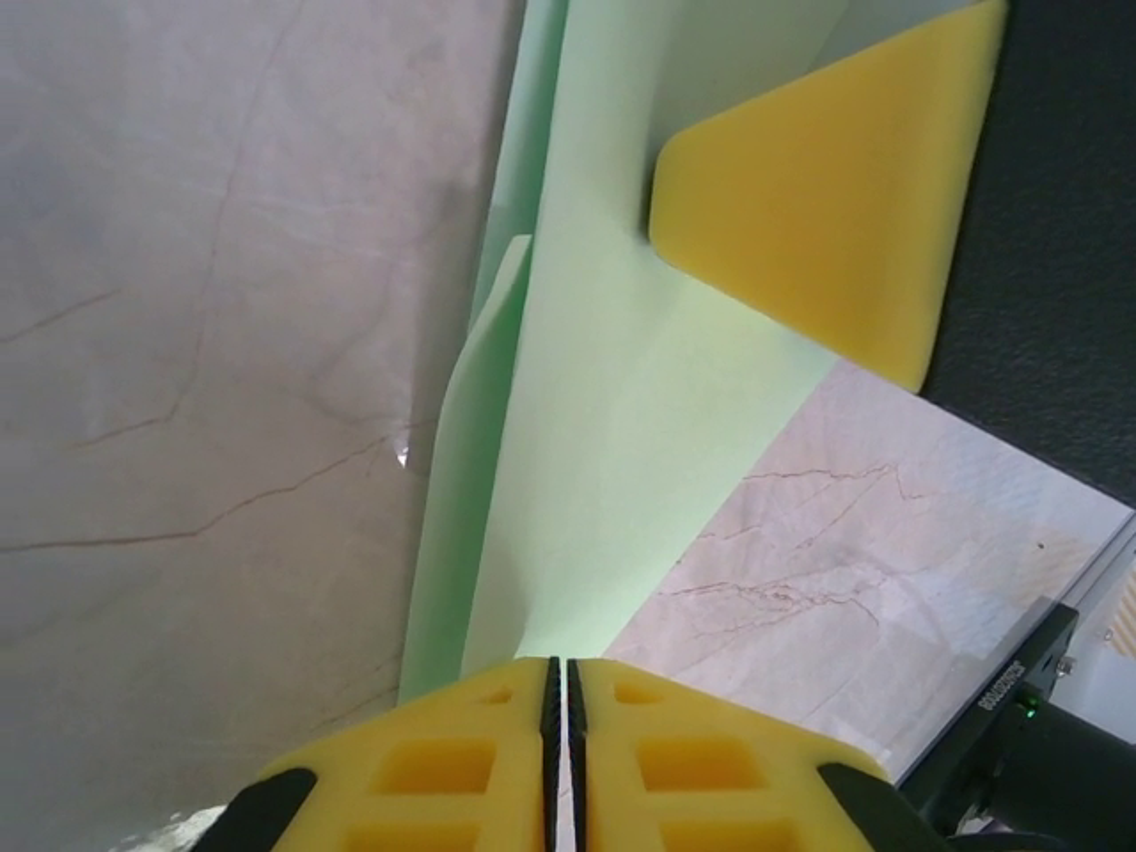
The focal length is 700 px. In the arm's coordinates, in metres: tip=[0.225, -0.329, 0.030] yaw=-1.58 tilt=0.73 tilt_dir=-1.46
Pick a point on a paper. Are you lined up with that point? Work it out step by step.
Paper: pixel (467, 442)
Where the gripper would land, going straight down: (505, 646)
Gap right in the picture ≈ -0.005 m
Gap up in the picture ≈ 0.034 m
Picture right, in the arm's axes = (cos(yaw), sin(yaw)) = (cos(-1.58), sin(-1.58)) = (-0.009, -1.000)
Picture up, in the arm's axes = (-sin(yaw), cos(yaw)) = (1.000, -0.009)
Move = gap right × picture right + gap up × picture up = -0.005 × (-0.009, -1.000) + 0.034 × (1.000, -0.009) = (0.034, 0.005) m
Target = tip + move = (0.225, -0.329) + (0.034, 0.005) = (0.259, -0.324) m
Length of the move = √(0.034² + 0.005²) = 0.034 m
Lined up (within 0.02 m)? 0.034 ≥ 0.02, so no
